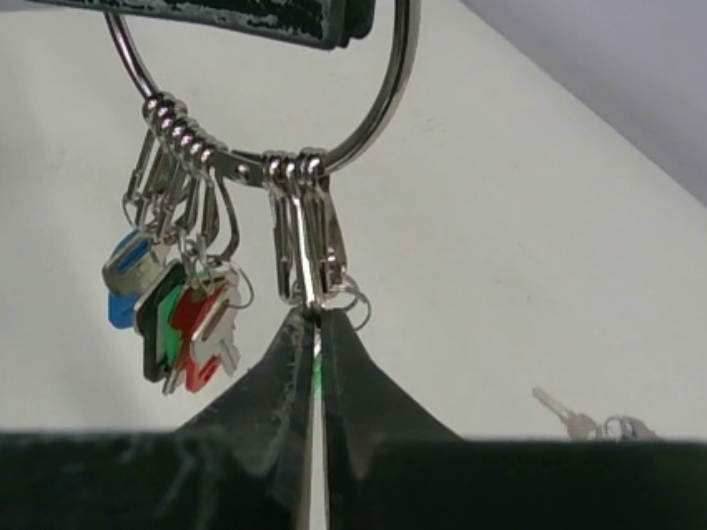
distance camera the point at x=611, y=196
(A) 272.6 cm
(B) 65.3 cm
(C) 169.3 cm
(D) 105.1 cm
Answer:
(B) 65.3 cm
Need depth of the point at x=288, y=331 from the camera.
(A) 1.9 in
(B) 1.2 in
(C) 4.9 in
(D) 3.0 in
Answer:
(C) 4.9 in
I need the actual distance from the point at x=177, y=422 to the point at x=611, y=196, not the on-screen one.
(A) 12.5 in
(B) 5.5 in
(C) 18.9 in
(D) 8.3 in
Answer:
(C) 18.9 in
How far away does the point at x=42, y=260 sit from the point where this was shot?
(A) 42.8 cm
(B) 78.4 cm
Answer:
(A) 42.8 cm
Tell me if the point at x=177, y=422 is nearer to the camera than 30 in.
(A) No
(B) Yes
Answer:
(B) Yes
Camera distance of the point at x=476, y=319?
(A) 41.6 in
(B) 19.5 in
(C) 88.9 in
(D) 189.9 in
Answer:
(B) 19.5 in
